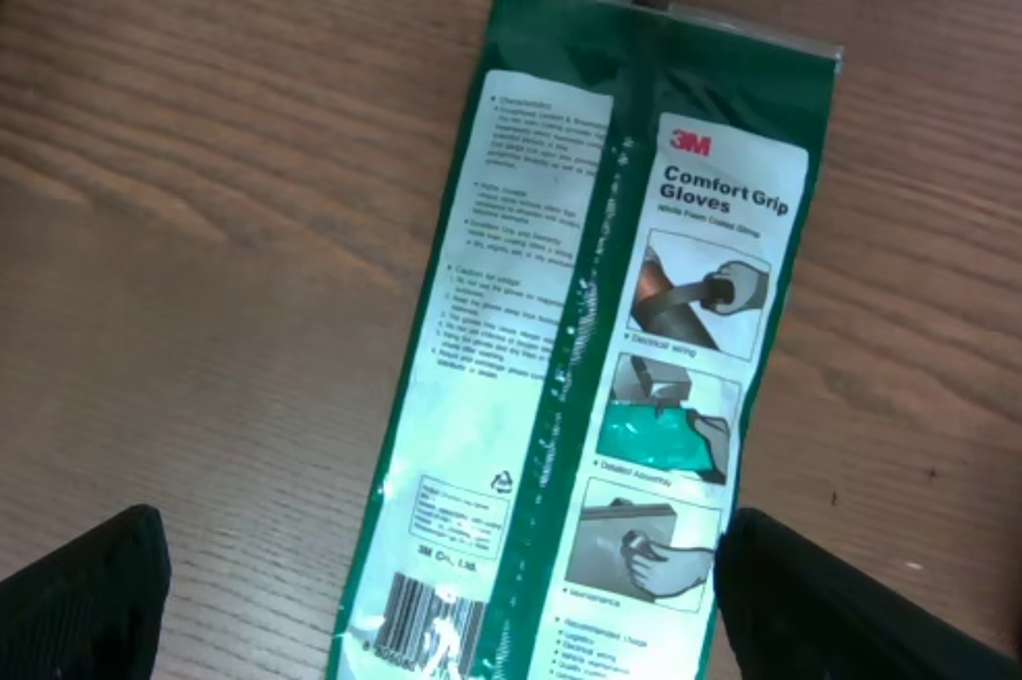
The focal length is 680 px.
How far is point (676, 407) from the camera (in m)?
0.246
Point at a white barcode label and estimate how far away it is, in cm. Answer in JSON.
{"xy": [434, 618], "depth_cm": 24.5}
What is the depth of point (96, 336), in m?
0.271
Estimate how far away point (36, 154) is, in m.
0.277
